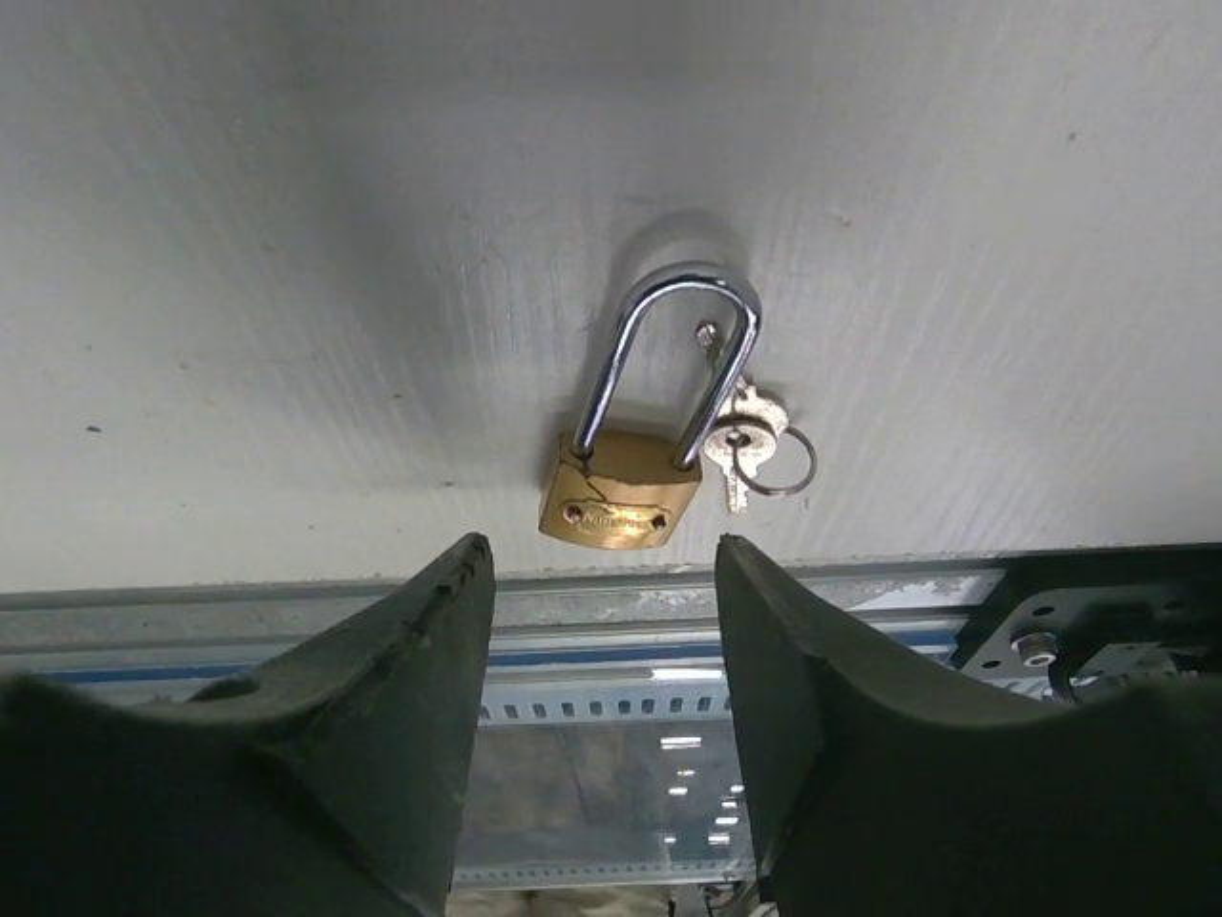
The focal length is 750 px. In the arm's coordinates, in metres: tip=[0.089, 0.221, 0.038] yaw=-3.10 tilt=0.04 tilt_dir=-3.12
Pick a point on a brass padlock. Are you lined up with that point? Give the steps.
Brass padlock: at (621, 491)
Spot straight below the gripper: (605, 511)
Offset right in the picture ~ 0.003 m
Offset up in the picture ~ 0.007 m
Picture right, in the arm's axes = (cos(yaw), sin(yaw)) = (cos(-3.10), sin(-3.10)) = (-0.999, -0.042)
Picture up, in the arm's axes = (-sin(yaw), cos(yaw)) = (0.042, -0.999)
Move = offset right * picture right + offset up * picture up = 0.003 * (-0.999, -0.042) + 0.007 * (0.042, -0.999) = (-0.003, -0.007) m
New position = tip + move = (0.089, 0.221) + (-0.003, -0.007) = (0.086, 0.214) m
Distance to move = sqrt((-0.003)**2 + (-0.007)**2) = 0.008 m
Lined up (within 0.02 m)? 0.008 < 0.02, so yes
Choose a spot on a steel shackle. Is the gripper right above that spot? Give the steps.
Steel shackle: at (694, 276)
Spot straight below the gripper: (605, 511)
Offset right in the picture ~ 0.014 m
Offset up in the picture ~ 0.052 m
Picture right, in the arm's axes = (cos(yaw), sin(yaw)) = (cos(-3.10), sin(-3.10)) = (-0.999, -0.042)
Picture up, in the arm's axes = (-sin(yaw), cos(yaw)) = (0.042, -0.999)
Move = offset right * picture right + offset up * picture up = 0.014 * (-0.999, -0.042) + 0.052 * (0.042, -0.999) = (-0.012, -0.053) m
New position = tip + move = (0.089, 0.221) + (-0.012, -0.053) = (0.077, 0.168) m
Distance to move = sqrt((-0.012)**2 + (-0.053)**2) = 0.054 m
Lined up (within 0.02 m)? 0.054 >= 0.02, so no
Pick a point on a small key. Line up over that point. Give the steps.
Small key: at (749, 434)
Spot straight below the gripper: (605, 511)
Offset right in the picture ~ 0.030 m
Offset up in the picture ~ 0.012 m
Picture right, in the arm's axes = (cos(yaw), sin(yaw)) = (cos(-3.10), sin(-3.10)) = (-0.999, -0.042)
Picture up, in the arm's axes = (-sin(yaw), cos(yaw)) = (0.042, -0.999)
Move = offset right * picture right + offset up * picture up = 0.030 * (-0.999, -0.042) + 0.012 * (0.042, -0.999) = (-0.029, -0.013) m
New position = tip + move = (0.089, 0.221) + (-0.029, -0.013) = (0.060, 0.208) m
Distance to move = sqrt((-0.029)**2 + (-0.013)**2) = 0.032 m
Already lined up (within 0.02 m)? 0.032 >= 0.02, so no
